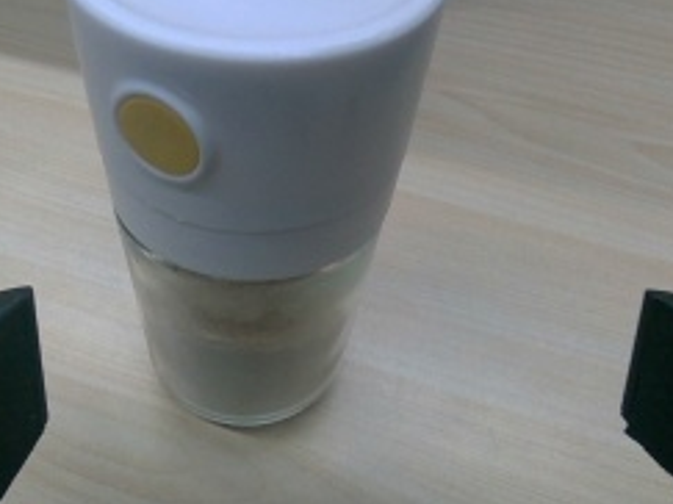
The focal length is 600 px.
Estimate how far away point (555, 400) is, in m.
0.229
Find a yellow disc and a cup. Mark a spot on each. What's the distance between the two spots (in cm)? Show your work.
Yellow disc: pixel (156, 131), depth ≈ 10.6 cm
Cup: pixel (253, 37), depth ≈ 9.4 cm
Gap across the image ≈ 2.1 cm
Depth gap = 10.6 - 9.4 = 1.2 cm
Total distance = √(gap across the image² + depth gap²) = √(2.1² + 1.2²) = 2.4 cm
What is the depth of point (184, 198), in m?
0.117
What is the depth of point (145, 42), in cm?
9.4
